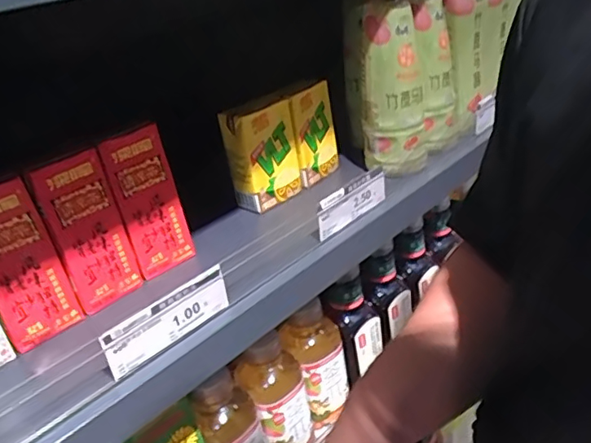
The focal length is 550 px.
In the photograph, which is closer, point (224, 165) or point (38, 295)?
point (38, 295)

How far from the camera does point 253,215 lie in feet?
1.911

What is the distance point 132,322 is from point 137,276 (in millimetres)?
115

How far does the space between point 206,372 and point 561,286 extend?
0.263 meters

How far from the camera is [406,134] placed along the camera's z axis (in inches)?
23.31

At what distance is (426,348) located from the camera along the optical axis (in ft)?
1.304

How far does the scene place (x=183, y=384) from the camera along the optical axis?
40.8 cm

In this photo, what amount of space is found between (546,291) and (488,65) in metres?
0.470

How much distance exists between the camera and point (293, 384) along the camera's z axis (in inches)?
21.86

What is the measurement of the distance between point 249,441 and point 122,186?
0.868ft

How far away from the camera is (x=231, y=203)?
32.57 inches

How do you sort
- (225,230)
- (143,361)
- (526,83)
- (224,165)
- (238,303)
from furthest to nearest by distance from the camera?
(224,165) → (225,230) → (238,303) → (143,361) → (526,83)

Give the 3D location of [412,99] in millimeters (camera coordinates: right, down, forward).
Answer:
(124, -130, 583)

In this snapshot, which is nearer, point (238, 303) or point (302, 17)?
point (238, 303)

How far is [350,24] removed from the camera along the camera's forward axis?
2.126ft

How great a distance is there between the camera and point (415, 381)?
14.90 inches

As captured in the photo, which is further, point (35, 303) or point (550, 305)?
point (35, 303)

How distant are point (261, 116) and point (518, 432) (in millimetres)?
370

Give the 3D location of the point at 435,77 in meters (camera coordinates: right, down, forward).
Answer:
(0.158, -0.162, 0.617)

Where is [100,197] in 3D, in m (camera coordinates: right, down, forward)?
(-0.159, -0.020, 0.448)

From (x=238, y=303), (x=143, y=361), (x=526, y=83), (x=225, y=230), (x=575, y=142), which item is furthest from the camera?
(x=225, y=230)

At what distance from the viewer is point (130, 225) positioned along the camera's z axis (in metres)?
0.470

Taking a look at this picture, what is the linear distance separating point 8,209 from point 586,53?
0.383 metres
